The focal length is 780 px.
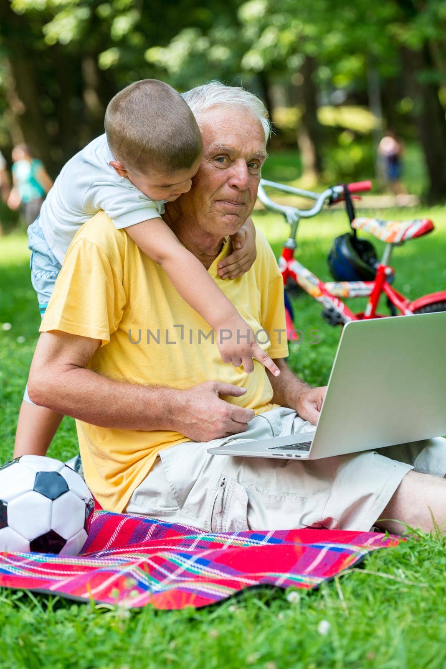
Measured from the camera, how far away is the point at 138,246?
259 centimetres

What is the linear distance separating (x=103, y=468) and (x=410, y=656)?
1328mm

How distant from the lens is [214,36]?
18.1 m

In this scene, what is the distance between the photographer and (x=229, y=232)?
8.98ft

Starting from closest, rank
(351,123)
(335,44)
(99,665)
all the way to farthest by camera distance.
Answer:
1. (99,665)
2. (335,44)
3. (351,123)

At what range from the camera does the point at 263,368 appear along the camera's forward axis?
294 centimetres

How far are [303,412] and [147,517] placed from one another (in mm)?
724

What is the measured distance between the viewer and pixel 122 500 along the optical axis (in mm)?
2680

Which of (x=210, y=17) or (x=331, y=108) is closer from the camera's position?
(x=210, y=17)

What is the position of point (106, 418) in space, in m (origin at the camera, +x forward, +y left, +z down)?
(2.54, 0.38, 0.27)

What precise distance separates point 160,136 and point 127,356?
742 mm

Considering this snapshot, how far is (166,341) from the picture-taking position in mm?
2662

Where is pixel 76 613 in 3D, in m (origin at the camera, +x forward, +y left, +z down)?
(2.03, 0.38, 0.73)

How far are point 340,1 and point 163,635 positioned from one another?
580 inches

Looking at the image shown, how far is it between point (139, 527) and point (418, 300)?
2.83 meters

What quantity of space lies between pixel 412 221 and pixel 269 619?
3.61m

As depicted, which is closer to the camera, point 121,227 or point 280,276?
point 121,227

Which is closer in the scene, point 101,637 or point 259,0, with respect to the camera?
point 101,637

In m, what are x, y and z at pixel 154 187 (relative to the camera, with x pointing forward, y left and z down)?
(2.57, 0.23, -0.49)

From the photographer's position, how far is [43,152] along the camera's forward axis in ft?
54.6

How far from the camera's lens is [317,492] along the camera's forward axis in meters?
2.49

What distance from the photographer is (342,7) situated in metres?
14.8

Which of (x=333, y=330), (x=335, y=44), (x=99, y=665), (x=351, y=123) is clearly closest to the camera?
(x=99, y=665)
